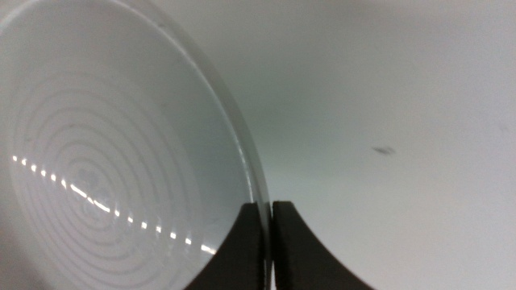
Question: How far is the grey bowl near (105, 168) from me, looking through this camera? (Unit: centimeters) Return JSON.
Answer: {"value_cm": 16.1}

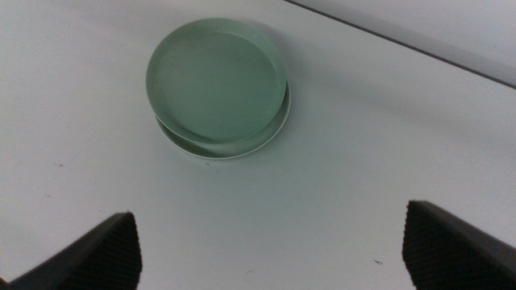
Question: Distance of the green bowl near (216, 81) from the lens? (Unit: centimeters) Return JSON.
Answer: {"value_cm": 52.0}

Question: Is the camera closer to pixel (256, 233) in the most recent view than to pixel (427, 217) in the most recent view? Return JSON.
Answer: {"value": false}

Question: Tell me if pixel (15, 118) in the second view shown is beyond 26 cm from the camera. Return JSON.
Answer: {"value": true}

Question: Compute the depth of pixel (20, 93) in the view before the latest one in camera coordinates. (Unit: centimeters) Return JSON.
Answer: {"value_cm": 16.2}

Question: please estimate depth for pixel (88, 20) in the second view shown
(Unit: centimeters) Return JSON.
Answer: {"value_cm": 58.1}

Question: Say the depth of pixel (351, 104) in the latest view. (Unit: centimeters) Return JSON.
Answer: {"value_cm": 50.3}

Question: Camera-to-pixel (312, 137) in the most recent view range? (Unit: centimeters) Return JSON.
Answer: {"value_cm": 48.4}

